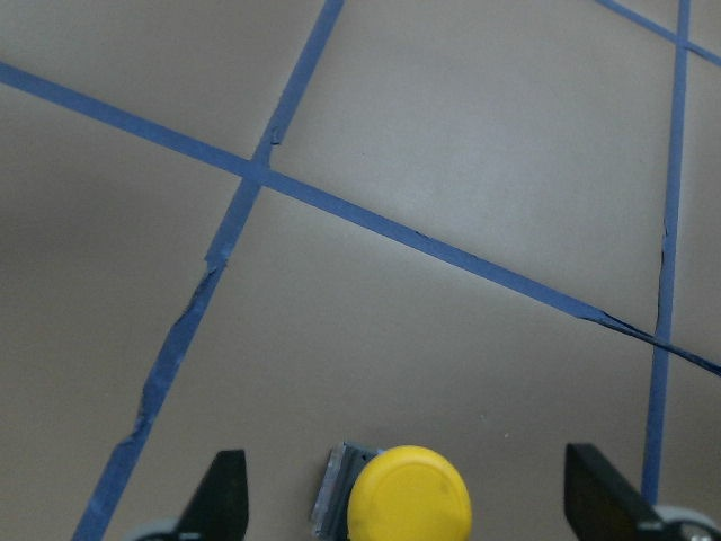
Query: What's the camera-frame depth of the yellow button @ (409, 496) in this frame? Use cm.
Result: 15.6 centimeters
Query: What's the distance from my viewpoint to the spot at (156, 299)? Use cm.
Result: 22.8 centimeters
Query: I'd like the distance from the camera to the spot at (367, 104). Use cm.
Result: 29.0 centimeters
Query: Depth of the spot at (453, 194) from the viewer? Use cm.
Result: 28.7 centimeters
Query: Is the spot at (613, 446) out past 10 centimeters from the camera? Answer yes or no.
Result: yes
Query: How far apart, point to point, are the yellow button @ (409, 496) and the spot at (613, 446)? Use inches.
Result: 6.3 inches
